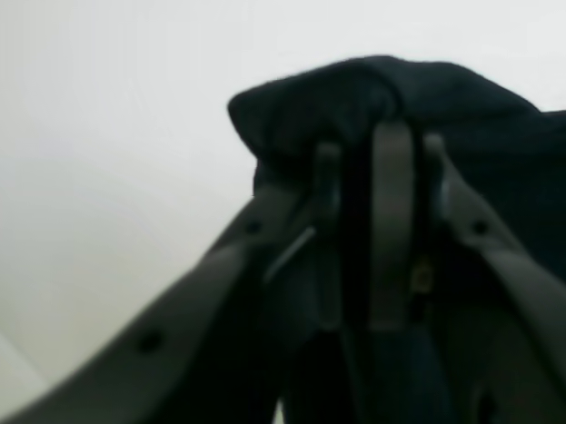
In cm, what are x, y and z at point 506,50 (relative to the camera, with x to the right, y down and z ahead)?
(22.9, -16.6, 46.7)

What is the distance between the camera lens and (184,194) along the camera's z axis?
0.584 meters

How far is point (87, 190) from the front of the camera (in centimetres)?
59.2

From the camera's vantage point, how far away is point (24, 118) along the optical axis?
55.3 cm

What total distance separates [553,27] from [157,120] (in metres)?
0.420

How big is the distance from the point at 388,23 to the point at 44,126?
36.8 cm

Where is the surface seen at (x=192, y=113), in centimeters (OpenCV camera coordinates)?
(-9.0, -10.4, 53.1)

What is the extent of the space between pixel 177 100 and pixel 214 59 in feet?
0.197

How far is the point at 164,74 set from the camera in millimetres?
514

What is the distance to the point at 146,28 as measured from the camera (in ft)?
1.619

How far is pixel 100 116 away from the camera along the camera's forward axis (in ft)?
1.787

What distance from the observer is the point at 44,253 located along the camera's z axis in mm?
644

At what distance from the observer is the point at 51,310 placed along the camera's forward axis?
0.698m

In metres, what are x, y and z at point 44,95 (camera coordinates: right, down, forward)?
(-0.234, -0.119, 0.539)

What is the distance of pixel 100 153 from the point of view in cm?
56.6
